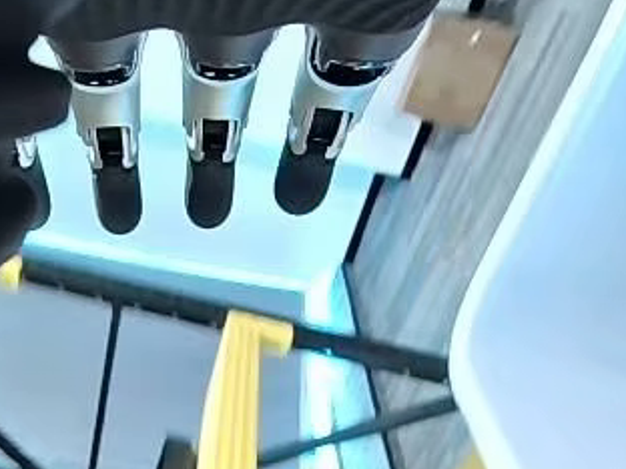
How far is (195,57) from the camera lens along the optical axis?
0.489 ft

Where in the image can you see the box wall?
(616, 315)

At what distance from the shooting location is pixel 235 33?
92 mm

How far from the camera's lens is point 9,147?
6.1 centimetres

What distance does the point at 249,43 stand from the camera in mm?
138

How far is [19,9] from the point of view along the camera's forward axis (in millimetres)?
53

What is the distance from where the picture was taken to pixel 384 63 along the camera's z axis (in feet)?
0.46
